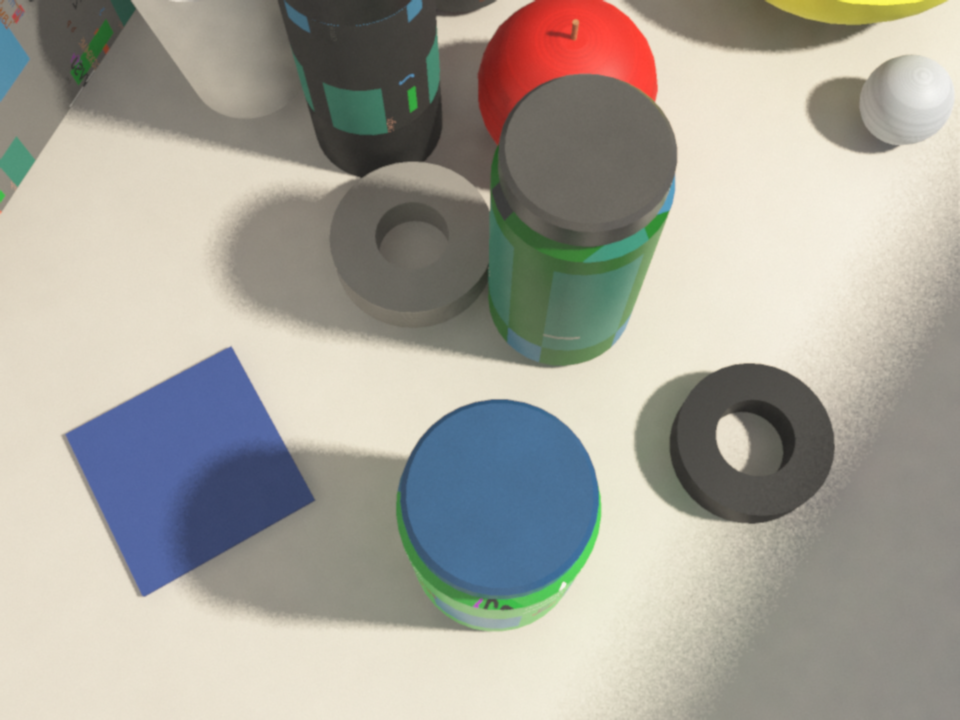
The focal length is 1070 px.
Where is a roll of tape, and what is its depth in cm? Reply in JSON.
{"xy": [791, 424], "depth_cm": 43.5}
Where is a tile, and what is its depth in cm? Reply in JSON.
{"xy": [188, 470], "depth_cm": 44.5}
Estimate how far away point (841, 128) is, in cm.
50.0
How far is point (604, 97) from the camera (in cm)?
35.0
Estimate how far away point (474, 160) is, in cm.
49.5
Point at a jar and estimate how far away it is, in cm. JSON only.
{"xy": [576, 214], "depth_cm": 33.7}
